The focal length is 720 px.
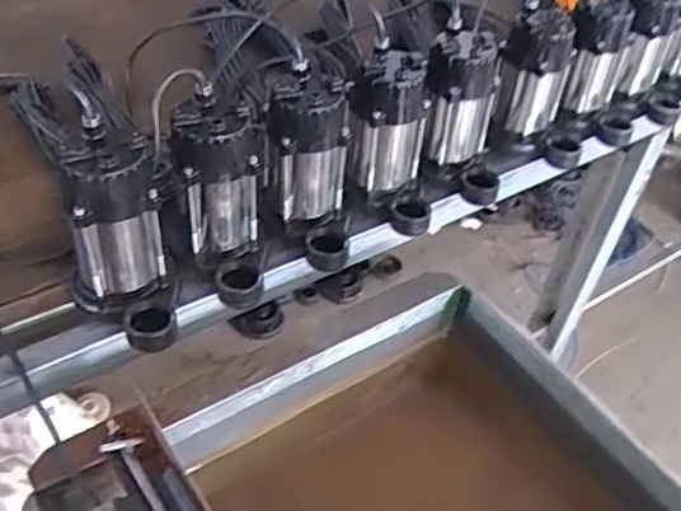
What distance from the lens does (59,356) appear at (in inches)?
30.63

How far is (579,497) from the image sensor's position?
0.79 m

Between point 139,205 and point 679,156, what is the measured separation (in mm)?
2093

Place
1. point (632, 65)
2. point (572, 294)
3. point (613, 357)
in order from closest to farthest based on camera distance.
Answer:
1. point (632, 65)
2. point (572, 294)
3. point (613, 357)

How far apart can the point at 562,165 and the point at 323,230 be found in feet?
1.35

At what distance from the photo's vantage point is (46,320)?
827 millimetres

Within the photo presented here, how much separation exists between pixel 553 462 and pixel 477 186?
379 mm

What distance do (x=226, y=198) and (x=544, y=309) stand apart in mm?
1091

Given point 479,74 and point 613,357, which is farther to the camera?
point 613,357

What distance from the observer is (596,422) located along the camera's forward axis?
2.673 ft

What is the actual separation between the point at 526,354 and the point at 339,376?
0.23 meters

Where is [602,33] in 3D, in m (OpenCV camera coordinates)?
(0.383, -0.323, 1.048)

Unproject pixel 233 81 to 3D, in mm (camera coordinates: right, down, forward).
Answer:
(-163, -264, 1093)

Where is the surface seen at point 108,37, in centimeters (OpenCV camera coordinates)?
(-44.1, -41.5, 136.8)

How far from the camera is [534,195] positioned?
211.9 centimetres

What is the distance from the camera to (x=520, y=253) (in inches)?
81.26

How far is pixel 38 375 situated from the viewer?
2.524 feet

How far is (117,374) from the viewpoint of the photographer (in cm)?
163.0

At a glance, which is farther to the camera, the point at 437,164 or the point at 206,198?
the point at 437,164

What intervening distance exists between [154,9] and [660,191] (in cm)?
179.5

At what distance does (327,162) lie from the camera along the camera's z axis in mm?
872

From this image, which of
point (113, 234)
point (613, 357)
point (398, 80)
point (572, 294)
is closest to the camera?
point (113, 234)

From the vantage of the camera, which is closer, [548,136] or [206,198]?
[206,198]
